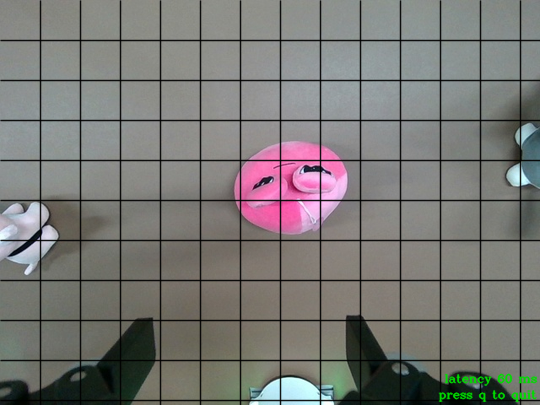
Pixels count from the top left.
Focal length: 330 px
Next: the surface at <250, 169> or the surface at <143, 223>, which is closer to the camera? The surface at <250, 169>
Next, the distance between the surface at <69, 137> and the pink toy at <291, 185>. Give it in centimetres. 45.9 cm
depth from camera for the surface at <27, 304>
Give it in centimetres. 70.9 cm
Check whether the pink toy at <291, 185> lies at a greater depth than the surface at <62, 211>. No
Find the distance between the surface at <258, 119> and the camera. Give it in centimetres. 60.1 cm
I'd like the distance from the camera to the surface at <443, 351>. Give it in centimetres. 67.8 cm
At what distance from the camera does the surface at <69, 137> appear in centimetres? 62.6 cm
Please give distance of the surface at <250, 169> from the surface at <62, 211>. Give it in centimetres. 41.7 cm
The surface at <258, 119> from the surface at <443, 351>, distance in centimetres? 60.8 cm
